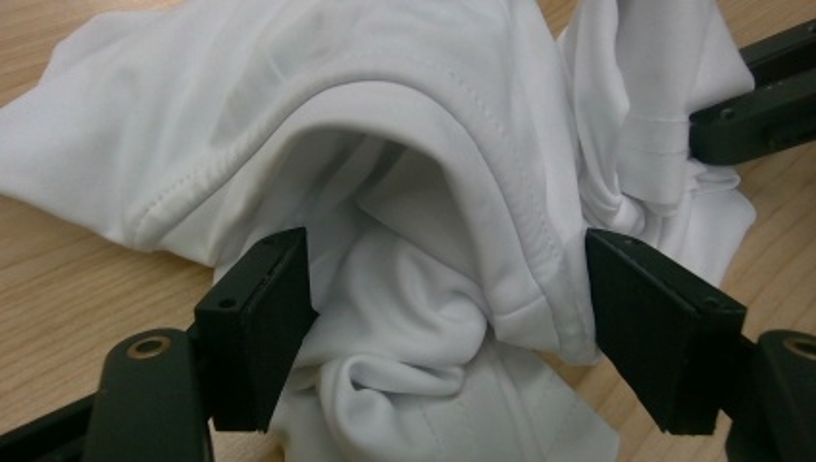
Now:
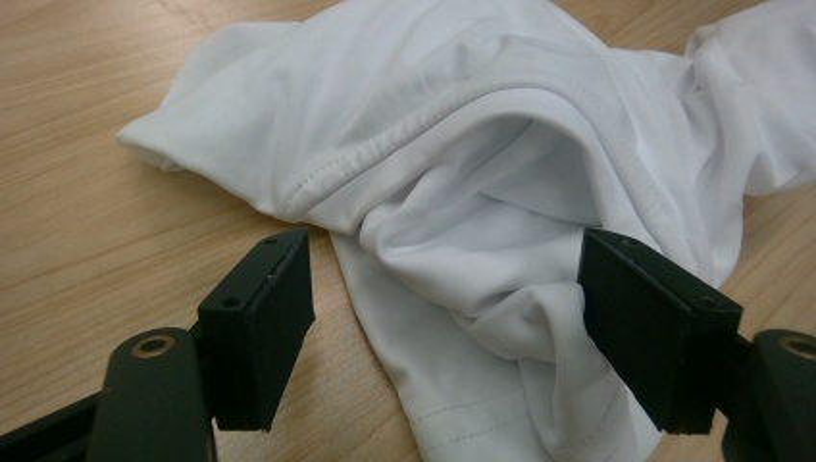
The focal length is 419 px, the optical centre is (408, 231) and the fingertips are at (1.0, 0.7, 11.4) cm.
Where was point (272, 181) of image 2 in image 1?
[120, 205]
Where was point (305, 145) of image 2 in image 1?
[161, 158]
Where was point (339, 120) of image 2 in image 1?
[199, 125]
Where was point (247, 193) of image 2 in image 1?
[88, 220]
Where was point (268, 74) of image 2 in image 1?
[111, 74]
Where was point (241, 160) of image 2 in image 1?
[77, 182]
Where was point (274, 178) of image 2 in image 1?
[122, 200]
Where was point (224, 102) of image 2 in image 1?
[61, 111]
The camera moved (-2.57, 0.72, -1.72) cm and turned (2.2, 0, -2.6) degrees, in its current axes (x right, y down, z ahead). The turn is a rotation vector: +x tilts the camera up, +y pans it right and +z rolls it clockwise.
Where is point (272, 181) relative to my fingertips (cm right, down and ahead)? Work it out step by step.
In image 1: (120, 205)
Lens distortion: small
Without the rotation = (120, 205) rotated by (-2.2, 0, 2.6) degrees = (122, 208)
Parallax in x = 122 - 272 = -150 px
Pixels from centre = 122 - 408 = -286 px
Depth = (focal length * move right - pixels from centre * move ahead) / parallax = (419 * (-2.57) - (-286) * (-1.72)) / (-150) = (-1076.83 - 491.92) / (-150) = -1568.75 / (-150) = 10.5 cm
Right of the camera = (x - centre x) * depth / focal length = (272 - 408) * 10.5 / 419 = -3.4 cm
Down from the camera = (y - centre y) * depth / focal length = (181 - 231) * 10.5 / 419 = -1.3 cm
From the fingertips = (right, down, depth) - fingertips = (-3.4, -1.3, 10.5) - (1.0, 0.7, 11.4) = (-4.4, -2.0, -0.9) cm
If I closed now, would that point be between the fingertips? no
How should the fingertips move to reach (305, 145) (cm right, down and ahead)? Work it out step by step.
In image 1: (161, 158)
Lens distortion: small
Without the rotation = (161, 158) rotated by (-2.2, 0, 2.6) degrees = (166, 163)
Parallax in x = 166 - 305 = -139 px
Pixels from centre = 166 - 408 = -242 px
Depth = (focal length * move right - pixels from centre * move ahead) / parallax = (419 * (-2.57) - (-242) * (-1.72)) / (-139) = (-1076.83 - 416.24) / (-139) = -1493.07 / (-139) = 10.7 cm
Right of the camera = (x - centre x) * depth / focal length = (305 - 408) * 10.7 / 419 = -2.6 cm
Down from the camera = (y - centre y) * depth / focal length = (145 - 231) * 10.7 / 419 = -2.2 cm
From the fingertips = (right, down, depth) - fingertips = (-2.6, -2.2, 10.7) - (1.0, 0.7, 11.4) = (-3.6, -2.9, -0.7) cm
If I closed now, would that point be between the fingertips? no
